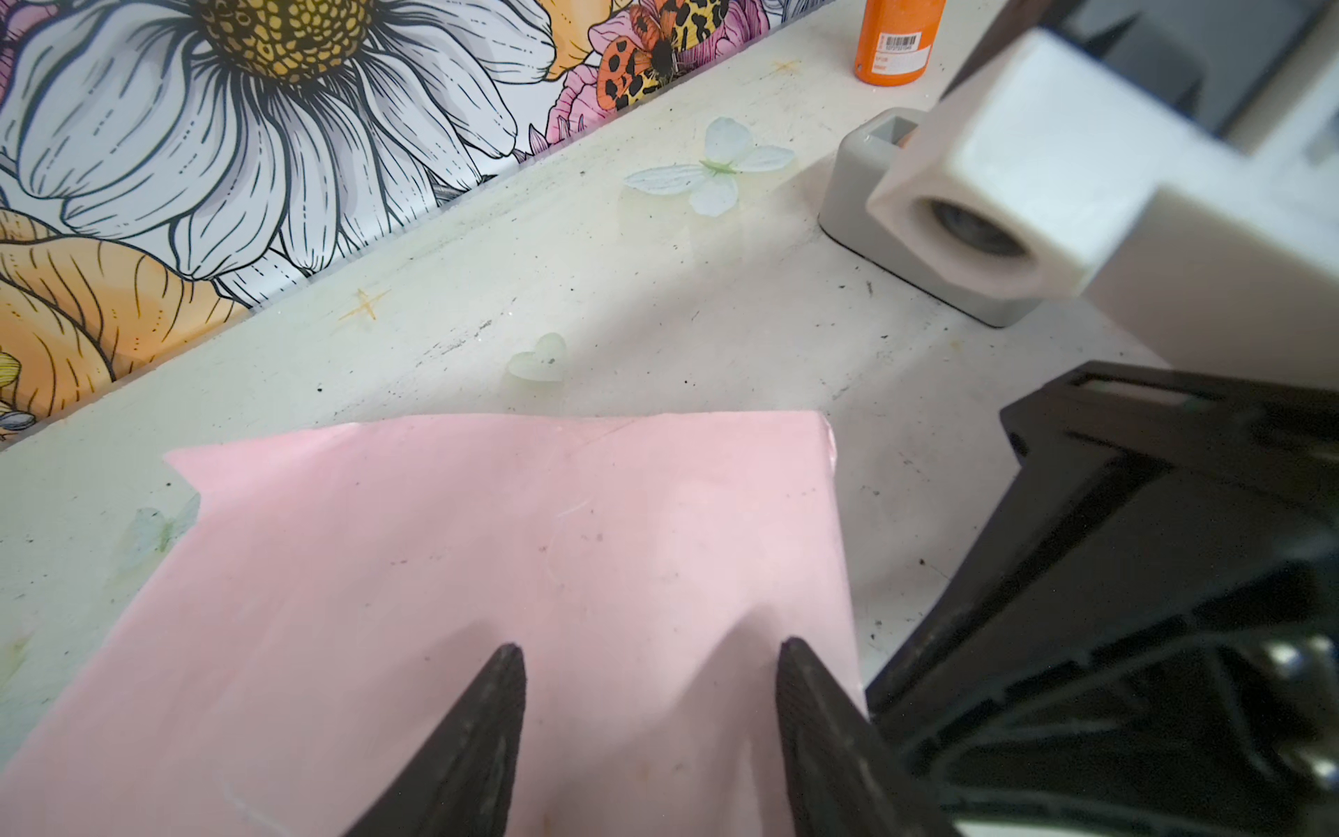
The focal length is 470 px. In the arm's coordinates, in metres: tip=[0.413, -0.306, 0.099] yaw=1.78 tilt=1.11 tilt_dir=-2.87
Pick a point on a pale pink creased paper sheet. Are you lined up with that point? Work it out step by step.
Pale pink creased paper sheet: at (507, 542)
Going straight down, the gripper lands at: (651, 678)
Error right in the image ≈ -0.037 m
Error up in the image ≈ 0.030 m
Image right, in the arm's axes = (cos(yaw), sin(yaw)) = (cos(1.78), sin(1.78)) = (-0.208, 0.978)
Image up, in the arm's axes = (-sin(yaw), cos(yaw)) = (-0.978, -0.208)
Move = error right × image right + error up × image up = -0.037 × (-0.208, 0.978) + 0.030 × (-0.978, -0.208) = (-0.022, -0.042) m
Target = tip + move = (0.413, -0.306) + (-0.022, -0.042) = (0.391, -0.348) m
Length of the move = √((-0.022)² + (-0.042)²) = 0.047 m
Lined up (within 0.02 m)? 0.047 ≥ 0.02, so no
